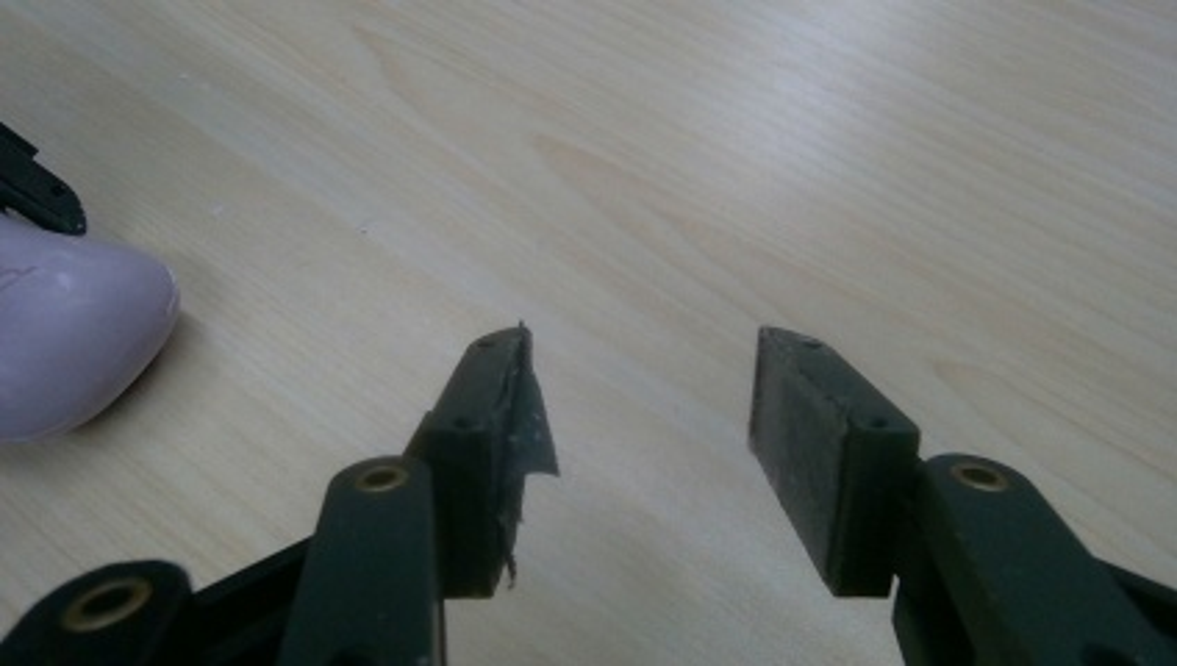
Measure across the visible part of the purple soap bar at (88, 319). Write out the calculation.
Real size ≈ 4.2 cm
Edges: (88, 240), (88, 417)
Size in pixels = 417 - 240 = 177 px
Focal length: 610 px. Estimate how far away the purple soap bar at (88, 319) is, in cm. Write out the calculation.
Distance from the camera = focal length · real size / size in pixels = 610 · 4.2 / 177 = 14.5 cm
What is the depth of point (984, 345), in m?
0.192
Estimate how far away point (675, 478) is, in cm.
16.2
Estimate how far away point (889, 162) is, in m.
0.226
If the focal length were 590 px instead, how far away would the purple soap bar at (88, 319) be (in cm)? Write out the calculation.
Distance from the camera = focal length · real size / size in pixels = 590 · 4.2 / 177 = 14.0 cm
